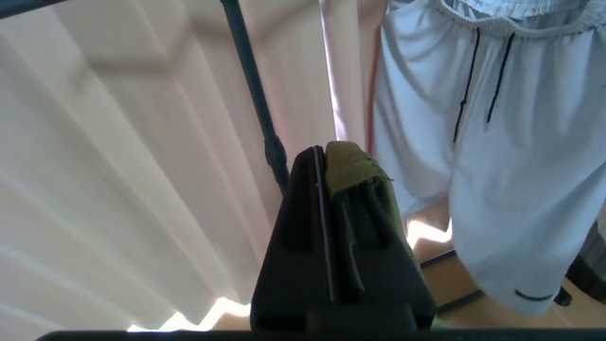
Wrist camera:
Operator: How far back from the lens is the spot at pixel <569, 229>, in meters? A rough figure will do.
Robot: 0.55 m from the camera.
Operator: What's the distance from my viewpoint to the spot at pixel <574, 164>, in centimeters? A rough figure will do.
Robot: The spot at pixel <574, 164> sits about 44 cm away.
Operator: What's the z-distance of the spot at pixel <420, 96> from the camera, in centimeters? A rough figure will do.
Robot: Depth: 64 cm.
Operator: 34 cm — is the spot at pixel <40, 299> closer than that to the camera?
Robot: No.
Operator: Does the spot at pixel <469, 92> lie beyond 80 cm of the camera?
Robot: No.
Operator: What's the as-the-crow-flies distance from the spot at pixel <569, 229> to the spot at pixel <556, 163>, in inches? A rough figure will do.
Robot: Somewhere around 7 in.
